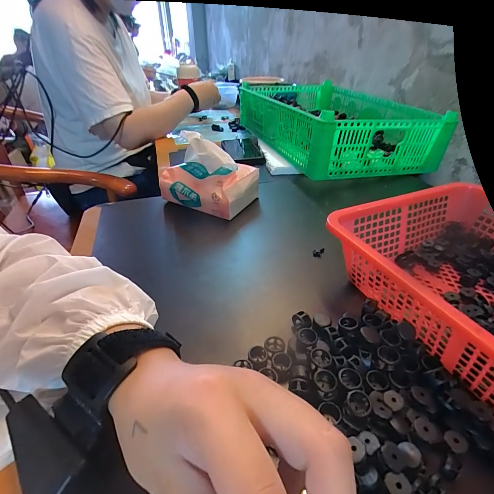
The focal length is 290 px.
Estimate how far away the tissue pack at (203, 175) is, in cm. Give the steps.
Edges: (163, 167), (243, 209)
True size: about 14.3 cm
Apparent size = sqrt((243 - 163)^2 + (209 - 167)^2) = 90 px
Distance = focal length * true size / apparent size = 290 * 14.3 / 90 = 46.1 cm
